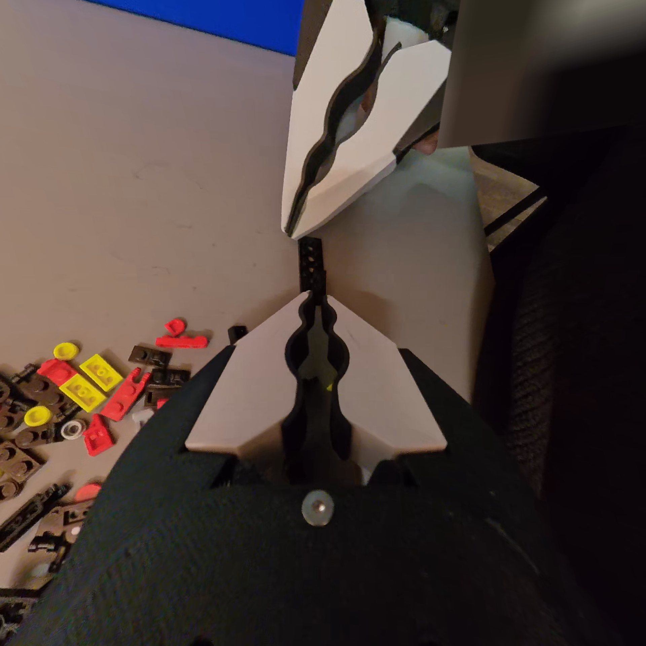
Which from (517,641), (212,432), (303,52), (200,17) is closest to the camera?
(517,641)

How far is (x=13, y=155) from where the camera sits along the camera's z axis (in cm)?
14.0

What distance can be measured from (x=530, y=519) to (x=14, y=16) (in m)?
0.338

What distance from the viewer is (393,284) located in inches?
7.78

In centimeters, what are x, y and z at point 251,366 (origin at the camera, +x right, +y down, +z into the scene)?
(-2.3, 1.4, 8.7)

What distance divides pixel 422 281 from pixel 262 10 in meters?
0.238

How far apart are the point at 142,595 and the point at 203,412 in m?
0.037

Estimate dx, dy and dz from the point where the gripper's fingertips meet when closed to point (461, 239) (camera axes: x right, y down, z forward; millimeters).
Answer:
(122, -60, 86)

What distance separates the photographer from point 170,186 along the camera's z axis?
0.164 m

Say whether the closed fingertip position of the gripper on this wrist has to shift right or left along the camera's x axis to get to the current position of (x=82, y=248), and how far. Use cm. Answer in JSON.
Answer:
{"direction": "left", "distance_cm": 12.2}

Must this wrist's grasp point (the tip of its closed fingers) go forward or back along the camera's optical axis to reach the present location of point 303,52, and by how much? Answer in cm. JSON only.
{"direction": "back", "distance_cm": 2.8}

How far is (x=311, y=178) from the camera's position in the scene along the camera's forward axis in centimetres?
14.3

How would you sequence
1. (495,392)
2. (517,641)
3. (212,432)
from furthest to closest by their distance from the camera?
(495,392), (212,432), (517,641)

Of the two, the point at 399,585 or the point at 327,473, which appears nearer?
the point at 399,585

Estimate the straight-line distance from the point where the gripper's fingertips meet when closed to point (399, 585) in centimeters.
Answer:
12.4

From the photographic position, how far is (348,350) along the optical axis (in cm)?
9.5

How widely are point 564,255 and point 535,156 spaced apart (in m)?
0.122

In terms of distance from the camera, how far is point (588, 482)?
12.6cm

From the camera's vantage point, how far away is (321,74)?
0.409ft

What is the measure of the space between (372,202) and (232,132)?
0.114 m

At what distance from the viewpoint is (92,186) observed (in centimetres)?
14.9

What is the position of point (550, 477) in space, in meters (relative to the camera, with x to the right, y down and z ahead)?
(0.116, 0.079, 0.138)

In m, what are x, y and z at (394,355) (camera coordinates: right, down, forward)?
(0.024, 0.011, 0.092)

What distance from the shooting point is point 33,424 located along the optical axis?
0.357 ft

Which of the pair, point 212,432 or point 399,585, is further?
point 212,432

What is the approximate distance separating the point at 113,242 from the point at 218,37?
0.663 feet

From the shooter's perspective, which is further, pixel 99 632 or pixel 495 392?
pixel 495 392
